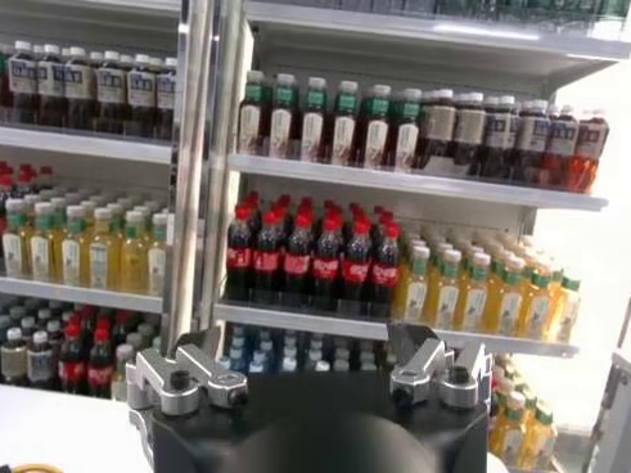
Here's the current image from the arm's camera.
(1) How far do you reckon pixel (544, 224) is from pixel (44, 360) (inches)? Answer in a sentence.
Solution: The direct distance between pixel (544, 224) and pixel (44, 360) works out to 57.6in.
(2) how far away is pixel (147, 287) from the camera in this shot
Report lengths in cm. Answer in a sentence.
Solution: Pixel (147, 287) is at a depth of 101.8cm.
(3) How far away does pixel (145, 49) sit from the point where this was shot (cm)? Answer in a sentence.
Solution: In this image, the depth of pixel (145, 49) is roughly 123.7cm.
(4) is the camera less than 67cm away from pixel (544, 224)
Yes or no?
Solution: no
